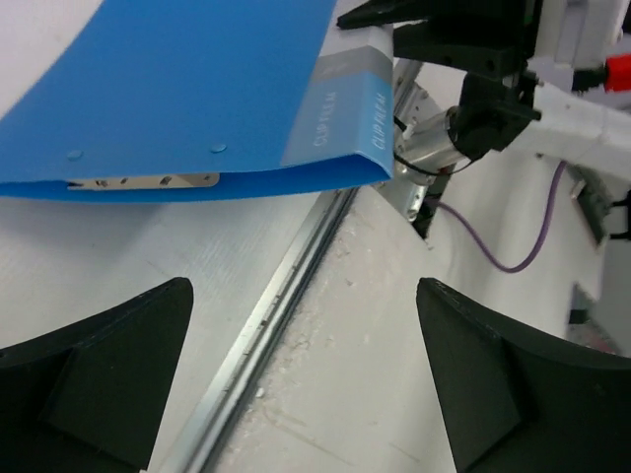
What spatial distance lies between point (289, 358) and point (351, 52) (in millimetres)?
272

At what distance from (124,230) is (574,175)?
90.5 cm

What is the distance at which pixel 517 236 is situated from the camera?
26.17 inches

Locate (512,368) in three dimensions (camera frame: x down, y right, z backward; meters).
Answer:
(0.025, 0.038, -0.075)

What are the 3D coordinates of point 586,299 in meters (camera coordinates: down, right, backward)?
(0.119, 0.553, -0.785)

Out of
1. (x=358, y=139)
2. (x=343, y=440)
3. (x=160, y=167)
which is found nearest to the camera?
(x=358, y=139)

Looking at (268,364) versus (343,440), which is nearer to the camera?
(268,364)

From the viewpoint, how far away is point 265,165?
184mm

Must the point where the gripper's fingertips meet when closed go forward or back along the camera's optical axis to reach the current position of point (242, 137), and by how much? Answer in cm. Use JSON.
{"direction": "forward", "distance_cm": 5.3}

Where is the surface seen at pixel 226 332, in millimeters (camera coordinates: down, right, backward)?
(82, -83, -348)

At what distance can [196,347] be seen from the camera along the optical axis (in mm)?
331

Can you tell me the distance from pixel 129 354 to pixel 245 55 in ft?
0.715

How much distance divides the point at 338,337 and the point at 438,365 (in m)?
0.296

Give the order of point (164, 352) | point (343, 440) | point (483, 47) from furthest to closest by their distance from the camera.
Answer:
point (343, 440) → point (483, 47) → point (164, 352)

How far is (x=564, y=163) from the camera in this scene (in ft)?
2.597

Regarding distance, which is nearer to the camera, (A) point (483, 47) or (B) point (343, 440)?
(A) point (483, 47)

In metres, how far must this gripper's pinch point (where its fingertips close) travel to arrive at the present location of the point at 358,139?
0.069

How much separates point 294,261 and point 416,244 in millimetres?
186

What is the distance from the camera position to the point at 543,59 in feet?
0.784

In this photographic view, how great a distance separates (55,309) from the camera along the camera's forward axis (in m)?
0.277

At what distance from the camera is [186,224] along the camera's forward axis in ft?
1.122

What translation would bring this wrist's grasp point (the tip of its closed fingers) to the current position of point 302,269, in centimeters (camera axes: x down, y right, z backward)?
(1.3, -1.1, -25.5)

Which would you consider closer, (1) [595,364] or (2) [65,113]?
(1) [595,364]

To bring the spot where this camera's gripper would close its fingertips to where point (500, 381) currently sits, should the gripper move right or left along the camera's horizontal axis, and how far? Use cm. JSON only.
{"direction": "right", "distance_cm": 4.4}

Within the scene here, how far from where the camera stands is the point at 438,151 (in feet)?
1.520

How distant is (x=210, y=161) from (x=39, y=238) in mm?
175

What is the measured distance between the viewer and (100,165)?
0.696 ft
